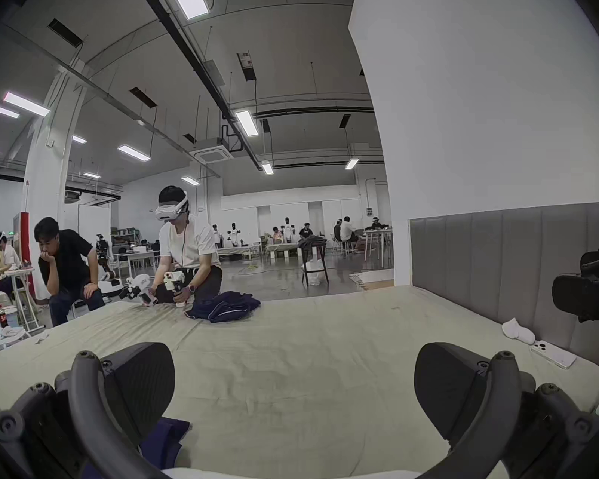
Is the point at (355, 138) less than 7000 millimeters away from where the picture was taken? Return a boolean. False
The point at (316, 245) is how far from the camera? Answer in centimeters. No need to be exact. 324 centimeters.
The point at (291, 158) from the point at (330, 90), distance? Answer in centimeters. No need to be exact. 417 centimeters.
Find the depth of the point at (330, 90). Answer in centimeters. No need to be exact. 559 centimeters.
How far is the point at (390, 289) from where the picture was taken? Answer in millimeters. 1095 millimeters.
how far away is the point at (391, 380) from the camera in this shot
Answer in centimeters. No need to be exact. 39 centimeters.
